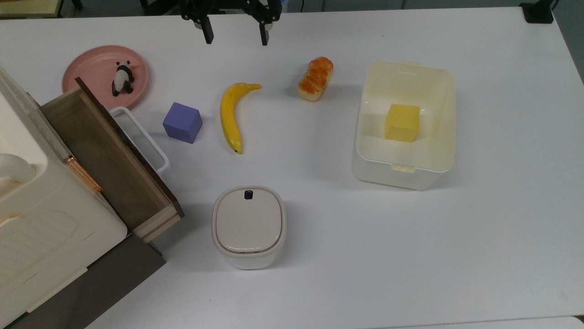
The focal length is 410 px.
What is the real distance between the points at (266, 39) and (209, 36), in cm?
9.3
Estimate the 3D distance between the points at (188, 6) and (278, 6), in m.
0.13
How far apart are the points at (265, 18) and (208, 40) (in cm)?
10.6
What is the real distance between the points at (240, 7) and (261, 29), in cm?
4.6
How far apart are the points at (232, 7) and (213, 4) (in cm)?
2.8
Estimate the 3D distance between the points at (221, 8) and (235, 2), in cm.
3.2
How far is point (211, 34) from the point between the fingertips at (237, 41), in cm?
4.4
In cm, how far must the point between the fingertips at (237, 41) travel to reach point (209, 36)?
4.4
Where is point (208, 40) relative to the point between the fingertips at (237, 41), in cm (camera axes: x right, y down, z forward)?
-4.5, 0.1, -0.6
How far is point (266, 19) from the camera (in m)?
0.60
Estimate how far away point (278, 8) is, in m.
0.60
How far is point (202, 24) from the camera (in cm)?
62.8
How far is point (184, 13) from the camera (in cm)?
61.3
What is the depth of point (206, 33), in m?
0.64
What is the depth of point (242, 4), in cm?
58.1
